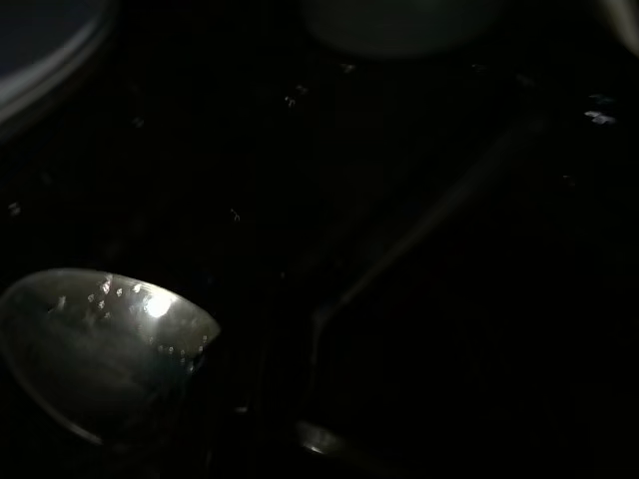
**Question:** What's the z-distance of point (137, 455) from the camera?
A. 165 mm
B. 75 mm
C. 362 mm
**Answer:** B. 75 mm

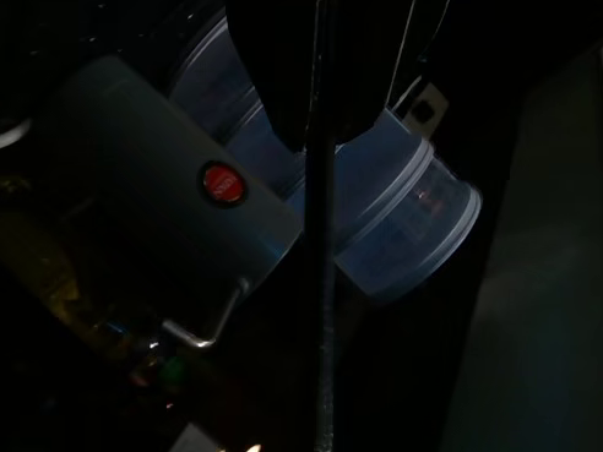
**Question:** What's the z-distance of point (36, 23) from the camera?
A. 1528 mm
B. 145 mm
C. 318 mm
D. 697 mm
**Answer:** C. 318 mm

